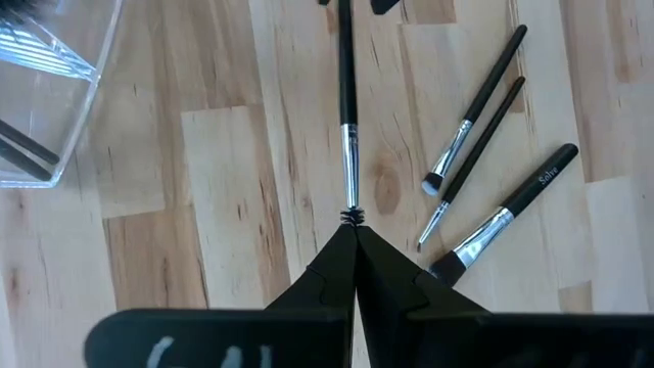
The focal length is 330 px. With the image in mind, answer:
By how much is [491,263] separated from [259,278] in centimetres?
14.9

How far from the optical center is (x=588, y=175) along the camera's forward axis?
0.238 m

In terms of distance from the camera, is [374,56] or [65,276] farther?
[374,56]

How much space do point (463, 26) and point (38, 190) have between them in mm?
259

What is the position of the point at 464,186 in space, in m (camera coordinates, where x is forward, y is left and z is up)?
(0.213, -0.087, 0.000)

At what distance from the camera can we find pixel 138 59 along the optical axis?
169 mm

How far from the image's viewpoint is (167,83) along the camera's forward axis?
0.565 feet

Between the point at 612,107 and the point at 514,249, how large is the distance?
0.137m

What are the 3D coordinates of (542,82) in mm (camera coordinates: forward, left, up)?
(231, -150, 74)

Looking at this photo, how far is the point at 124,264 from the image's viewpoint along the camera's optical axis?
16.5cm

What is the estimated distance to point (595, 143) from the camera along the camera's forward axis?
24.1 centimetres

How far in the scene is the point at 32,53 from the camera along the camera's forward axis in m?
0.158

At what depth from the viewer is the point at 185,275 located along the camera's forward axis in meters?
0.172

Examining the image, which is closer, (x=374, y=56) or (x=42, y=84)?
(x=42, y=84)

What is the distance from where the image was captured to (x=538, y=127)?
22.9 cm

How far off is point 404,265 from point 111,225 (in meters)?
0.153

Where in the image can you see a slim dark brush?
[345,92]

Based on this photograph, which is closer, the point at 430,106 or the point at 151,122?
the point at 151,122
